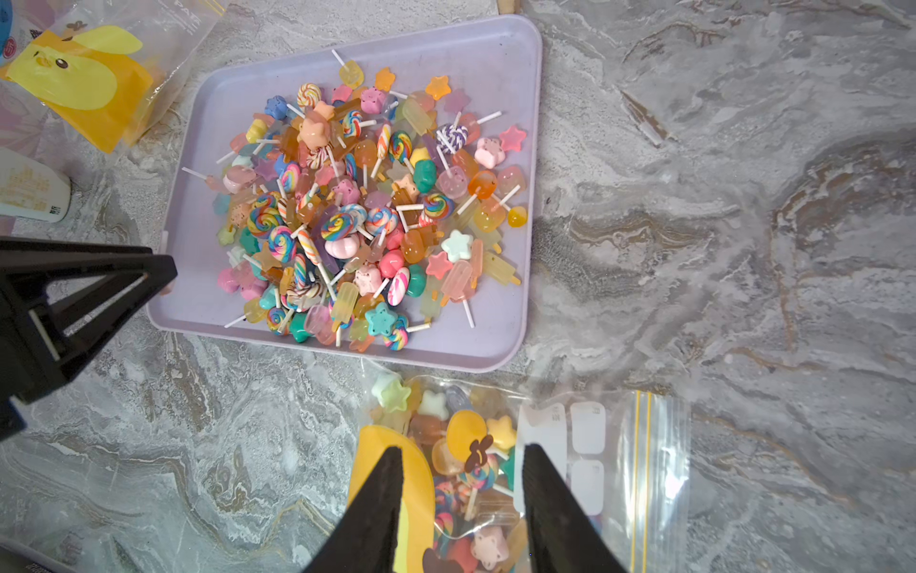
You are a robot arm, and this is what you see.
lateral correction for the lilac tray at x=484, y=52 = Right
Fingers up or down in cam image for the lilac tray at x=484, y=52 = Up
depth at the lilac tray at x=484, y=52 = 277 mm
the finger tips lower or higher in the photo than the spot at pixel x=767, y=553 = Higher
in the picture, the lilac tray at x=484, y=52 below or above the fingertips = Above
